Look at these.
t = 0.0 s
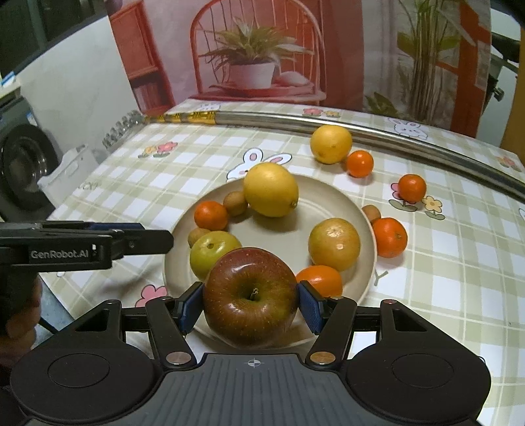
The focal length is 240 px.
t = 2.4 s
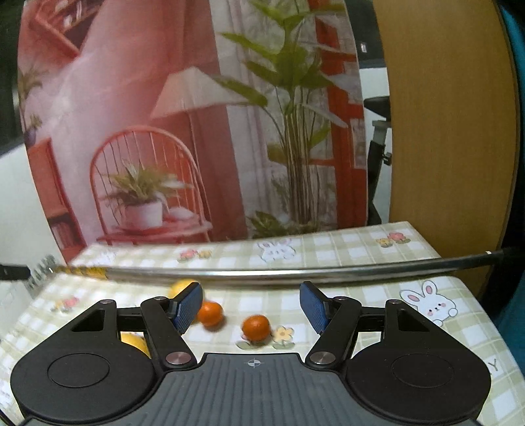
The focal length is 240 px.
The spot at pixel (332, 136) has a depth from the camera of 24.6 in.
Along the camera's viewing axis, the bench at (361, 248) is 17.8 in out.
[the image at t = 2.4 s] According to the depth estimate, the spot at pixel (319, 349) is 2.4 in from the camera.
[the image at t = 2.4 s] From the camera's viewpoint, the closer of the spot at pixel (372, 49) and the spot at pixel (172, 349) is the spot at pixel (172, 349).
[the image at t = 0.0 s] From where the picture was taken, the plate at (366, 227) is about 8.3 in away.
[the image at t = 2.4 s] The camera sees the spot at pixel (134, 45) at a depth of 20.1 in.
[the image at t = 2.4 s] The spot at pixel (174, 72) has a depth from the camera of 21.9 in.
